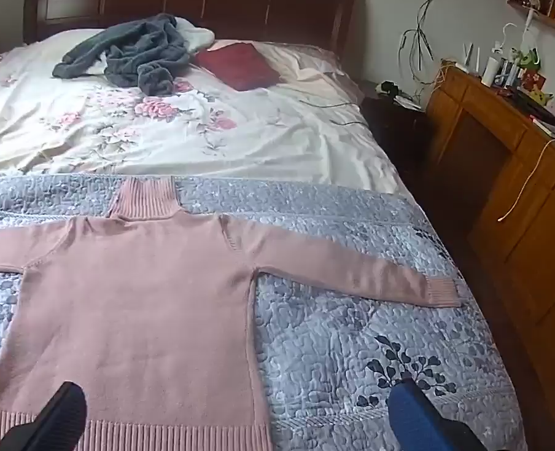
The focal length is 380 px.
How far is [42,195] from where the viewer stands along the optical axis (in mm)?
781

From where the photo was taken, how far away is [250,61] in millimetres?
1543

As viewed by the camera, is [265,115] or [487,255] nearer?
[265,115]

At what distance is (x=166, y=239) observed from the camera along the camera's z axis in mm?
750

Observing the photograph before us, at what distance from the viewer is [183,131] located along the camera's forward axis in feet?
3.705

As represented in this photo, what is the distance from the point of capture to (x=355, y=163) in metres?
1.163

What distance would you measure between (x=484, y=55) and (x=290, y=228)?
7.605 ft

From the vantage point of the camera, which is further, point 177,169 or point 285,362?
point 177,169

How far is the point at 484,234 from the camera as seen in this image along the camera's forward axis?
1.845 meters

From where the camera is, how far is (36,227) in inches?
27.68

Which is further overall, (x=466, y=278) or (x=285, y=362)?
(x=466, y=278)

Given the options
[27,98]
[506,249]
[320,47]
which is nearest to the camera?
[27,98]

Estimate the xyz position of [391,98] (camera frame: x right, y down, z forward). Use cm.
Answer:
(67.2, -75.3, 205.0)

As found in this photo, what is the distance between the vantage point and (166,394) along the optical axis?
0.485 metres

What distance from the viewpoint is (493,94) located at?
1.774 metres

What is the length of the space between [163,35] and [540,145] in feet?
5.914

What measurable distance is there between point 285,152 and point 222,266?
0.528 m

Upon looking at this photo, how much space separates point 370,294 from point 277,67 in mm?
1264

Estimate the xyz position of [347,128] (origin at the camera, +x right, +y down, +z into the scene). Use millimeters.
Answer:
(269, -373, 1391)

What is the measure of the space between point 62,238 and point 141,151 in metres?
0.406

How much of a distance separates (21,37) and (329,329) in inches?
87.82

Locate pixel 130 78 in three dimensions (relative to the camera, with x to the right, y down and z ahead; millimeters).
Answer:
(-550, -589, 1309)

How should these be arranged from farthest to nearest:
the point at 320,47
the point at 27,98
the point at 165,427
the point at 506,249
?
the point at 320,47 → the point at 506,249 → the point at 27,98 → the point at 165,427
